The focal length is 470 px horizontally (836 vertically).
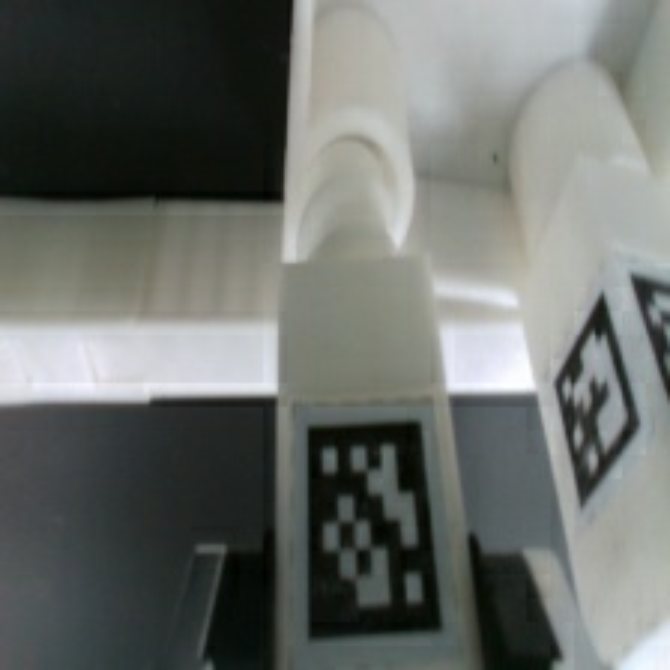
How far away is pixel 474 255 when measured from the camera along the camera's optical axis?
0.489ft

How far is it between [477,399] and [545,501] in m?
0.074

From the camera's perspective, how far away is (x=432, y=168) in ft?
0.511

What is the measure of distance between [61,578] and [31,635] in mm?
55

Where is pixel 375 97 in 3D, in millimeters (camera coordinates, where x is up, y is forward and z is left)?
(35, 126, -9)

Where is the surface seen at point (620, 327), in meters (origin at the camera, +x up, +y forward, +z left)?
(0.000, 0.106, -0.063)

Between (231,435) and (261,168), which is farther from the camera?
(231,435)

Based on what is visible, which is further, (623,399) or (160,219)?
(160,219)

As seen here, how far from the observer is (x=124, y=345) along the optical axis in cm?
14.7

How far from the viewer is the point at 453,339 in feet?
0.489

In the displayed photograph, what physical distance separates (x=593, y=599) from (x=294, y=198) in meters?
0.089

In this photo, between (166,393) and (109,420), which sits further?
(109,420)

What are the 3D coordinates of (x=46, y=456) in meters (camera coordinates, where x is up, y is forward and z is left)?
(-0.033, 0.220, 0.136)

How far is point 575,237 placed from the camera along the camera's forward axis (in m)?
0.121

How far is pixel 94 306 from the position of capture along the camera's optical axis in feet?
0.480

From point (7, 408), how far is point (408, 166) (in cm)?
18.4

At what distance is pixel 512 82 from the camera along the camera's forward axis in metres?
0.142

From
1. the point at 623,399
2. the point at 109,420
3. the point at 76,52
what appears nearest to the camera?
the point at 623,399

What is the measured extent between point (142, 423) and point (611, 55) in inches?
7.70

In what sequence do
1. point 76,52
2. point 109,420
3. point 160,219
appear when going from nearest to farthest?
point 76,52
point 160,219
point 109,420

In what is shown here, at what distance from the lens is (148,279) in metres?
0.149

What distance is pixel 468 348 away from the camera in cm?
15.1

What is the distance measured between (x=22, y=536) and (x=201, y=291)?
0.583 feet
